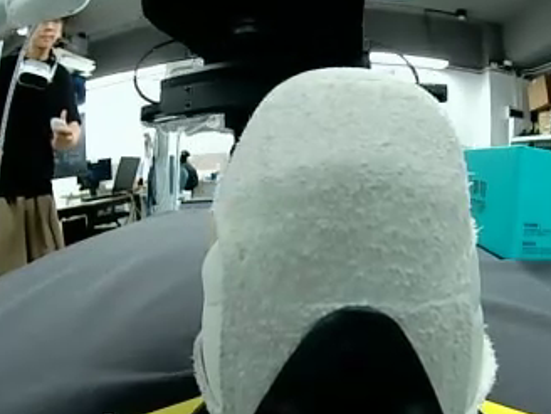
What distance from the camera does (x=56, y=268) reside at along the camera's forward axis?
0.397 m

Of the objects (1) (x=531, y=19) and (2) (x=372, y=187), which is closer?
(2) (x=372, y=187)

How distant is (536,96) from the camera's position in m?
3.778

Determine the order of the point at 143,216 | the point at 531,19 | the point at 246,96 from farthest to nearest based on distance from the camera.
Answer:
the point at 531,19, the point at 143,216, the point at 246,96

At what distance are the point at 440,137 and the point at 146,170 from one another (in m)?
2.575

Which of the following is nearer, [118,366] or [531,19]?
[118,366]

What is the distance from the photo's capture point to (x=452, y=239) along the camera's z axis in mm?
70

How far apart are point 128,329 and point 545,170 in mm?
440

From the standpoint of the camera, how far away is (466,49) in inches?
170.23

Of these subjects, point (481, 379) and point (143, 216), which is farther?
point (143, 216)

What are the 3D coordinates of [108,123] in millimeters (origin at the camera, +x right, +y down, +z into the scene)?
(-2626, -1378, 5005)

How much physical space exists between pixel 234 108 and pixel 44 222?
151.7 cm

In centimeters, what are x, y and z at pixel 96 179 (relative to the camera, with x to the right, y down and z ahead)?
(-271.4, -52.2, 487.5)

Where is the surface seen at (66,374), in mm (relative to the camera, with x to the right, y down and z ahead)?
(-123, 84, 158)

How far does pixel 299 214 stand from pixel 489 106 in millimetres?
5376

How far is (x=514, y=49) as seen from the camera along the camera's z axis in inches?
153.41

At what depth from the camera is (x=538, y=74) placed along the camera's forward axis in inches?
153.78

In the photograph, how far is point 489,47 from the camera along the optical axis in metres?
4.245

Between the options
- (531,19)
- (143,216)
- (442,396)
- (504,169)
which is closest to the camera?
(442,396)

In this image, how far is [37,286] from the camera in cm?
32.0

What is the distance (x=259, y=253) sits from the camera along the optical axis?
7.5 cm

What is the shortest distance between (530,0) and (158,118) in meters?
5.161

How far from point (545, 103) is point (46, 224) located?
519.3cm
